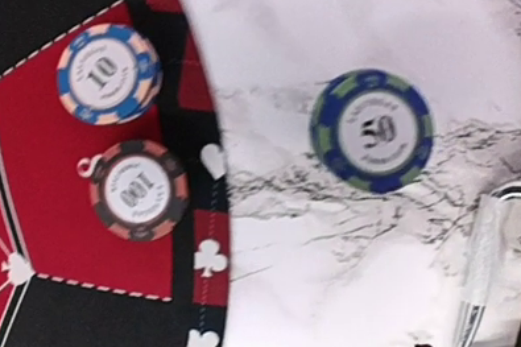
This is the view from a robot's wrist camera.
<question>Toward which side of the image, left or right, must the blue-and-white chip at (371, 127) move to be horizontally centred?</question>
<answer>left</answer>
<question>Is the blue-and-white chip less than 7 centimeters in width? Reply YES or NO.</question>
<answer>YES</answer>
